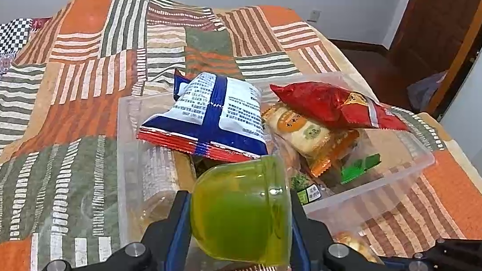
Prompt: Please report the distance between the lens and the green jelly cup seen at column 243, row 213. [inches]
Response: 3.8 in

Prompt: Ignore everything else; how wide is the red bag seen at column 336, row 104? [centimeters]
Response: 3.7 cm

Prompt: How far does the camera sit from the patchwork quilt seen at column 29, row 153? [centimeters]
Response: 26.5 cm

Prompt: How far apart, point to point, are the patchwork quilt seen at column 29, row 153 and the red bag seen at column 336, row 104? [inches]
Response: 13.6 in

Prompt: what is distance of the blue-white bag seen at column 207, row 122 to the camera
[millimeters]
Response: 184 mm

